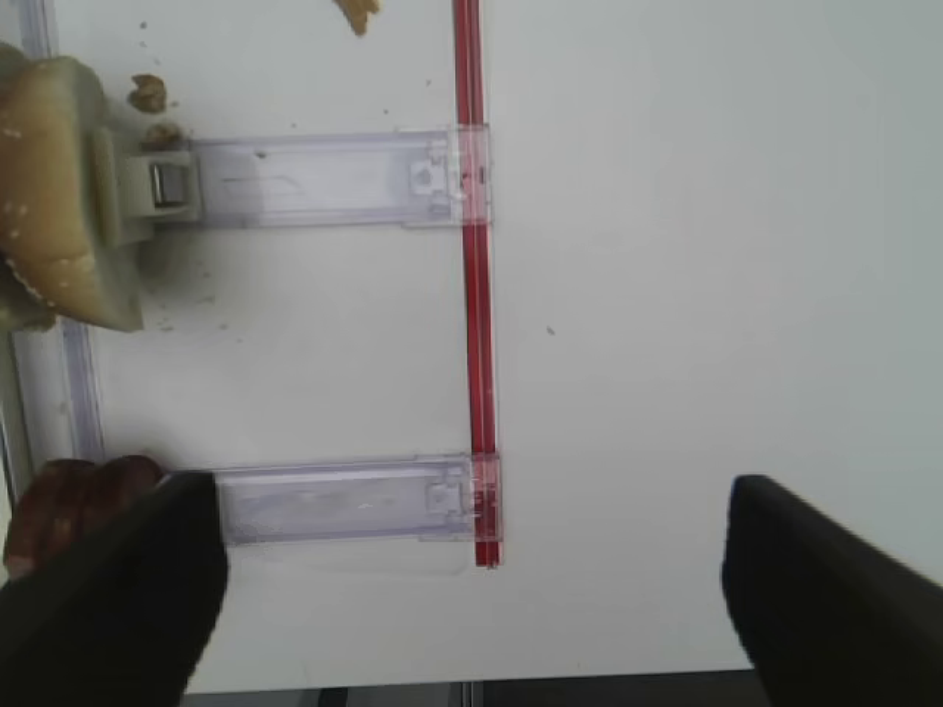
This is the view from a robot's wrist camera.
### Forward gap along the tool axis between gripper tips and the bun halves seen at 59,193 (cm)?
9.4 cm

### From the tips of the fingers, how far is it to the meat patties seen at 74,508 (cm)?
19.7 cm

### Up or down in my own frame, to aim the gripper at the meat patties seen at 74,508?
Down

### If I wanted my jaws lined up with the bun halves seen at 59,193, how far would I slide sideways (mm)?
Left 109 mm

